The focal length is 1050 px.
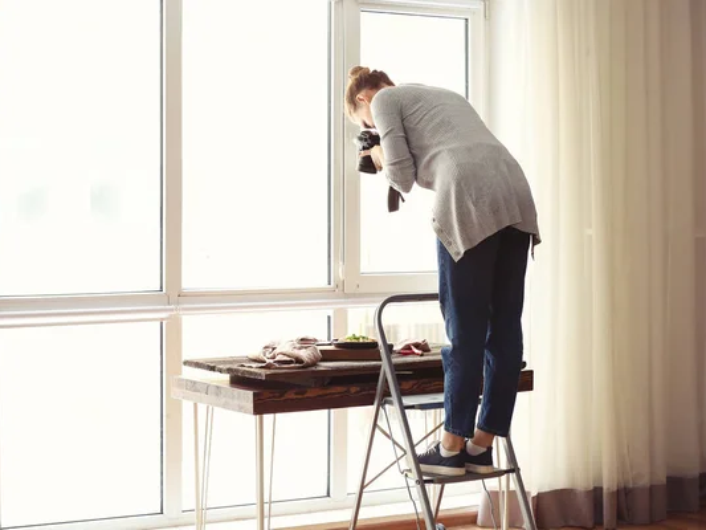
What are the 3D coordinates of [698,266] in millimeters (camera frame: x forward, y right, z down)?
(4429, 1452, 8)

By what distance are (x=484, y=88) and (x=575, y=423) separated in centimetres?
140

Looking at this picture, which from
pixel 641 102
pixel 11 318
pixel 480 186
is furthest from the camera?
pixel 641 102

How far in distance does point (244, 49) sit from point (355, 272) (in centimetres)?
95

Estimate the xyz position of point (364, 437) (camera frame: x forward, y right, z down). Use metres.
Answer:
(4.16, 0.05, 0.68)

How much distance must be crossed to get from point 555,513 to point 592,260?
98 cm

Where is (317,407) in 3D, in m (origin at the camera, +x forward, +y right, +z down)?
(2.87, -0.10, 0.39)

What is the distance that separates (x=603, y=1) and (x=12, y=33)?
219cm

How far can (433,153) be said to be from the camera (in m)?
2.71

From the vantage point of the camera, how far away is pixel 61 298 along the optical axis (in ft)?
11.9

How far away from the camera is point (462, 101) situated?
283cm

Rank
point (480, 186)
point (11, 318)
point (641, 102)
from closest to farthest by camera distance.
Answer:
point (480, 186), point (11, 318), point (641, 102)

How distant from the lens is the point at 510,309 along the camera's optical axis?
8.87ft

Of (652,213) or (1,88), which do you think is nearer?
(1,88)

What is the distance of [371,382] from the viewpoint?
118 inches

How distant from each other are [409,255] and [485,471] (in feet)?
5.55

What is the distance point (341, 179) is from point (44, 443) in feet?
4.84

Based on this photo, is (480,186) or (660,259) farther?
(660,259)

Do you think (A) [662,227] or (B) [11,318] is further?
(A) [662,227]

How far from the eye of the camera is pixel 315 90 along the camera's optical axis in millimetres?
4117

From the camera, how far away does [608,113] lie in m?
4.10

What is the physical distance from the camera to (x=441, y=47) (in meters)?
4.34

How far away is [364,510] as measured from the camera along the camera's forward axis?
4.16 m
